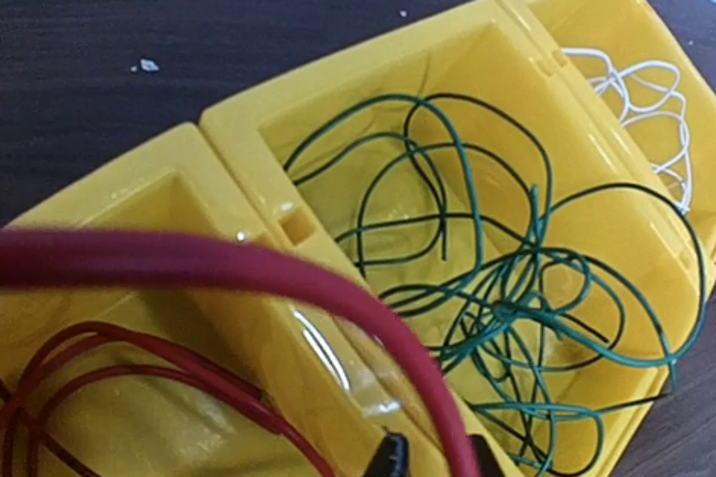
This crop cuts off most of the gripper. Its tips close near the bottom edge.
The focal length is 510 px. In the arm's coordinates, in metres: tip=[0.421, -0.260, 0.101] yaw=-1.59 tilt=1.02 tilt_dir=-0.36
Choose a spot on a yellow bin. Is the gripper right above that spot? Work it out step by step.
Yellow bin: pixel (590, 12)
Where the gripper would land: (416, 456)
Error right in the image ≈ 0.110 m
Error up in the image ≈ 0.213 m
Image right, in the arm's axes = (cos(yaw), sin(yaw)) = (cos(-1.59), sin(-1.59)) = (-0.019, -1.000)
Image up, in the arm's axes = (-sin(yaw), cos(yaw)) = (1.000, -0.019)
Move = error right × image right + error up × image up = 0.110 × (-0.019, -1.000) + 0.213 × (1.000, -0.019) = (0.211, -0.114) m
Goal = tip + move = (0.421, -0.260) + (0.211, -0.114) = (0.632, -0.374) m
Distance to move = √(0.211² + (-0.114)²) = 0.240 m
Lined up (within 0.02 m)? 0.240 ≥ 0.02, so no
